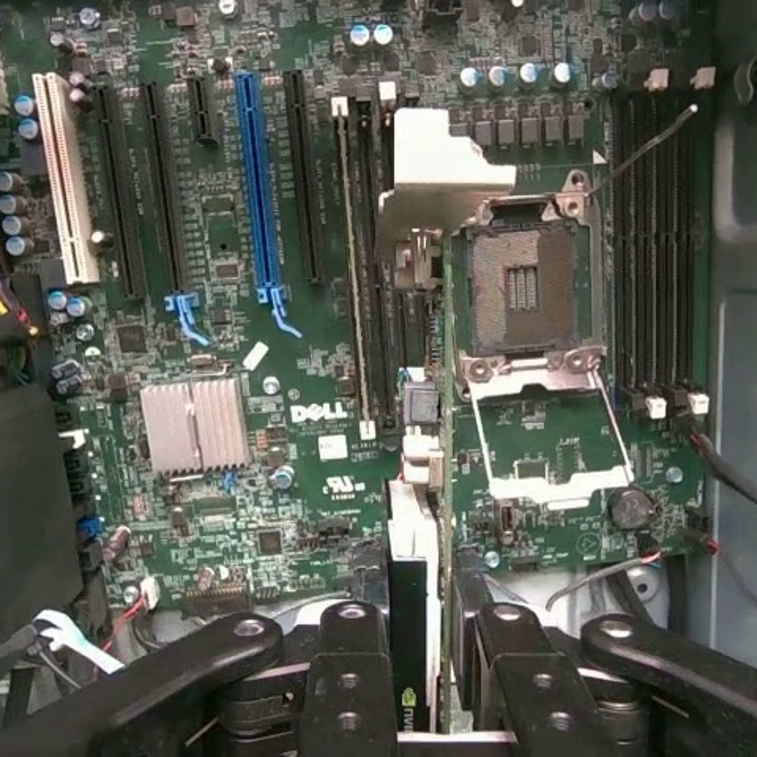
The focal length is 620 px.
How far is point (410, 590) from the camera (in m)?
0.124
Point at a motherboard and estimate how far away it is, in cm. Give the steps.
Pixel: (281, 346)
Edges: (48, 308), (705, 308)
Span in the image = 705 - 48 = 657 px
Actual span ≈ 30.4 cm
Depth = focal length * actual span / span in the image = 620 * 30.4 / 657 = 28.7 cm
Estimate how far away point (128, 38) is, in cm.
26.3
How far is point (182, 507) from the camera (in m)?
0.302
